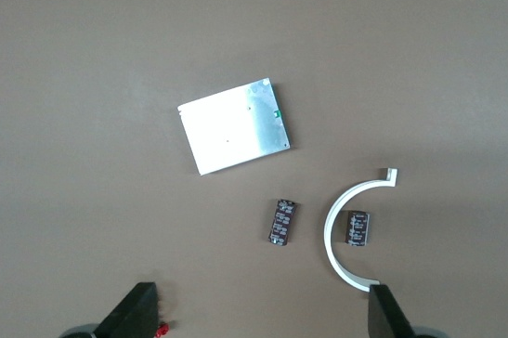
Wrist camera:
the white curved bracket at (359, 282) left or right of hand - Right.
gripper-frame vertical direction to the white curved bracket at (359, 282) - Down.
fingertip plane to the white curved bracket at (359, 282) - 13.9 in.
